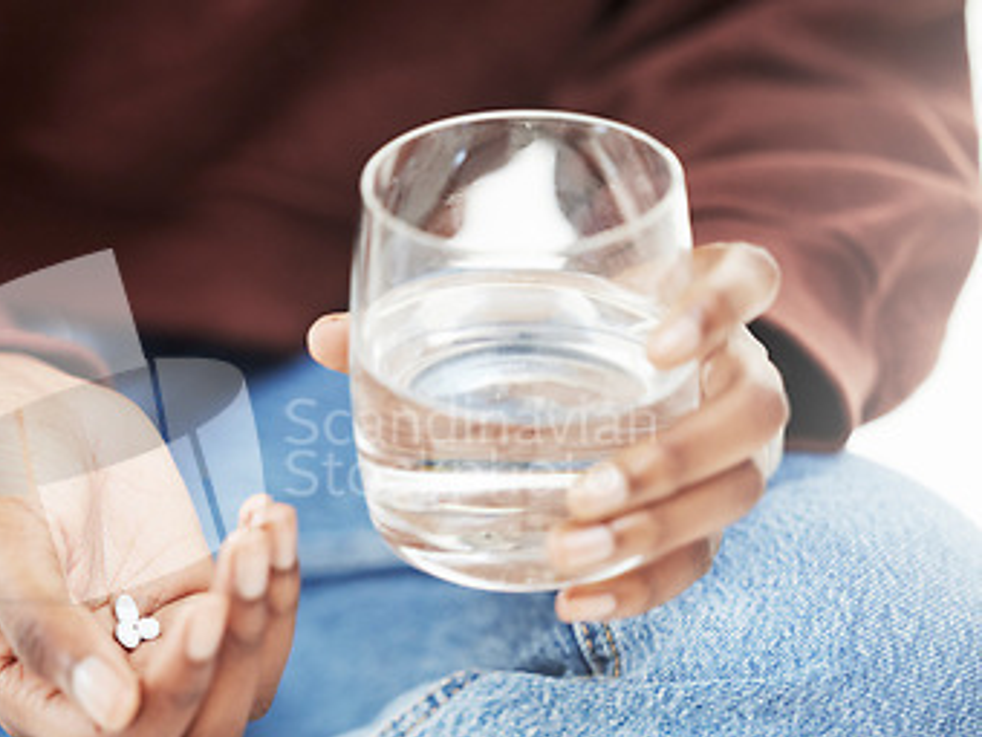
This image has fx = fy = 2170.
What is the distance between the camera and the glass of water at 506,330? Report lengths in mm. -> approximately 509 mm
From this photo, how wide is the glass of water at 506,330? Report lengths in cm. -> approximately 8.1 cm
